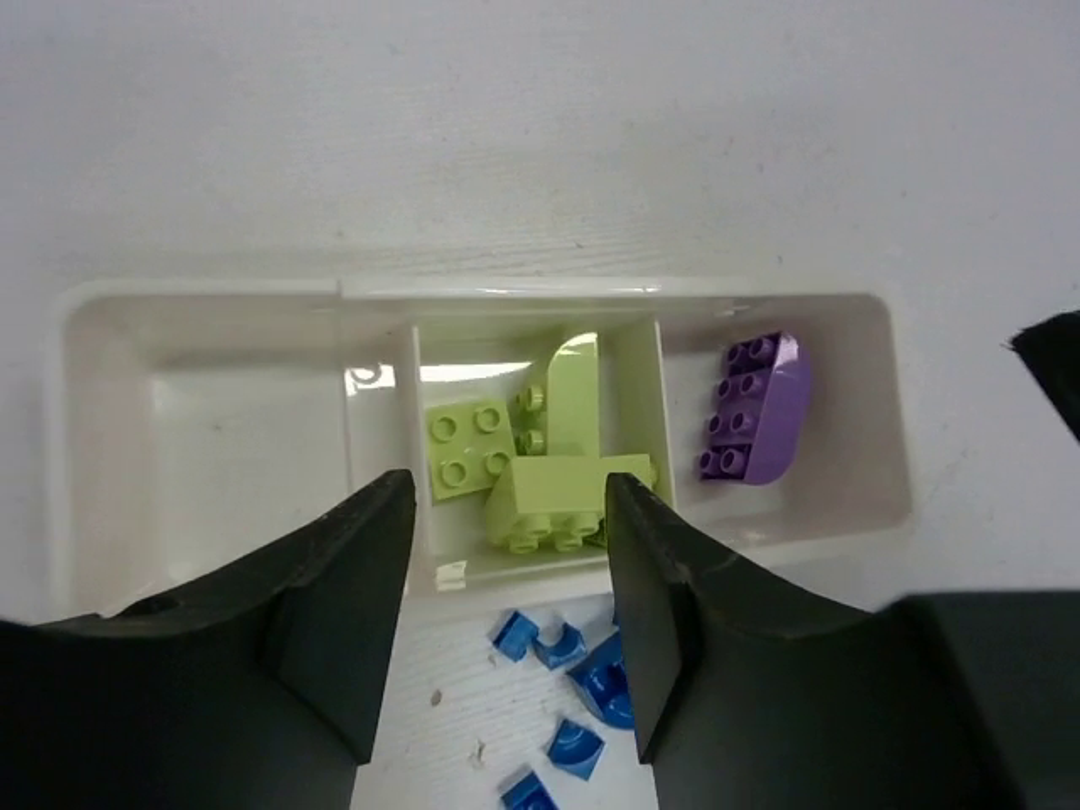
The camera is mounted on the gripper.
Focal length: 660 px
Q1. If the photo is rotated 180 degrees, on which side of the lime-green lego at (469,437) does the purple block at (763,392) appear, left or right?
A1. Left.

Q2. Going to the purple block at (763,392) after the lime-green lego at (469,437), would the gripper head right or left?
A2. Right.

